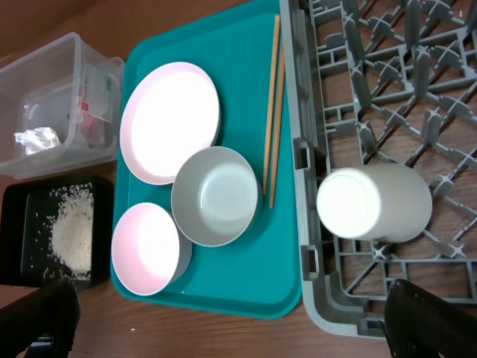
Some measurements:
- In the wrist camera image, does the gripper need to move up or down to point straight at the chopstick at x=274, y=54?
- It's up.
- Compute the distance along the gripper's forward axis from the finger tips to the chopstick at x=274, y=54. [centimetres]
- Around 37.8 centimeters to go.
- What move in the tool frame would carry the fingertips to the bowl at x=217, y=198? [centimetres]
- It's 2.0 centimeters left, 13.3 centimeters down and 30.9 centimeters forward in the gripper's frame.
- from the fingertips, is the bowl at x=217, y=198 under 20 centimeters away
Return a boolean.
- False
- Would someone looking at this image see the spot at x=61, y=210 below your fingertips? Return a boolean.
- False.
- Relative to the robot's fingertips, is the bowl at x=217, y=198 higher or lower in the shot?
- The bowl at x=217, y=198 is higher in the shot.
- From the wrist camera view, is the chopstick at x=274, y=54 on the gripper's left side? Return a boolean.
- False
